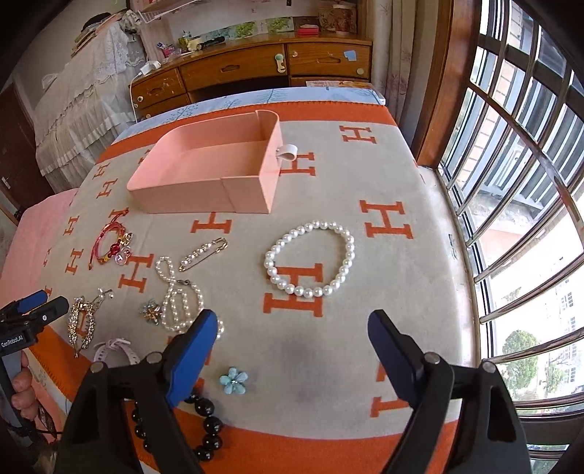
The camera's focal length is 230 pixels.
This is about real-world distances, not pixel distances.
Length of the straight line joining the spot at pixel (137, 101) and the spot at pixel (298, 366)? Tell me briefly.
Looks like 136.3 centimeters.
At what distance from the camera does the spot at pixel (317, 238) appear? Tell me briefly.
19.9 centimeters.
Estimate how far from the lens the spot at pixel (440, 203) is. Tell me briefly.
Close to 64.6 centimeters.
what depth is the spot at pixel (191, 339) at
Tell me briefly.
8.1 centimeters or so.
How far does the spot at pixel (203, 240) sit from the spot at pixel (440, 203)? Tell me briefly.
It comes to 76.4 centimeters.
